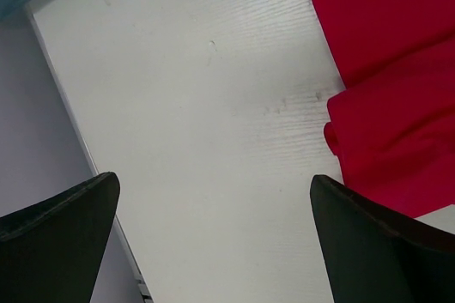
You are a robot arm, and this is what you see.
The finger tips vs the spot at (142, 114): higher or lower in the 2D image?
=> lower
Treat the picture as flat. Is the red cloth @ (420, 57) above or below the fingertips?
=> above
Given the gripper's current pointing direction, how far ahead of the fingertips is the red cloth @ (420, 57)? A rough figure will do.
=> 11 centimeters
